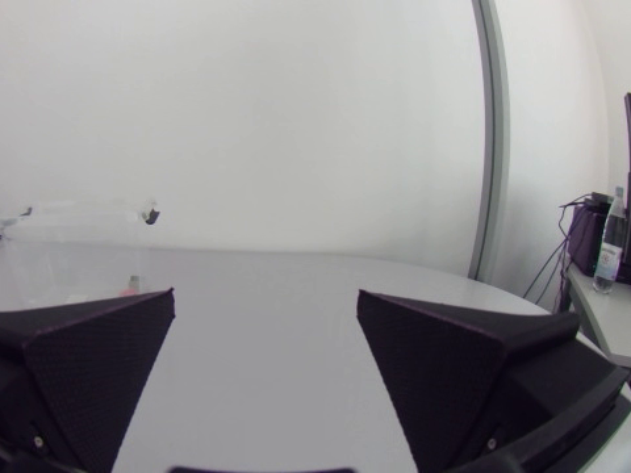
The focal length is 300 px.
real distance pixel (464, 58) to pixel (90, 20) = 117.6 cm
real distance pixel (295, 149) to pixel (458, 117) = 52.6 cm
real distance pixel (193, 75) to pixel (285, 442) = 79.3 cm
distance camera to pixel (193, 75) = 64.7 cm
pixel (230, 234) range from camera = 78.2 cm
